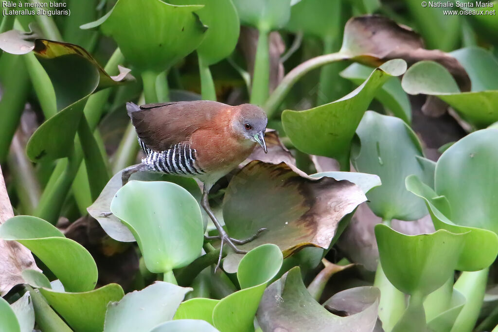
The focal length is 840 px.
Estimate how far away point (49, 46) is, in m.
0.563
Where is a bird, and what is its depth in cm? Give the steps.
Pixel: (198, 145)
Endpoints: (127, 103), (265, 229)
Size in the image = √((265 - 127)² + (229 - 103)²) = 187 px
Real size ≈ 14.0 cm
Distance from the camera = focal length × real size / size in the image = 840 × 14.0 / 187 = 62.9 cm
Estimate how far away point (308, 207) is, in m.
0.541
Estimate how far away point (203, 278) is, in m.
0.553
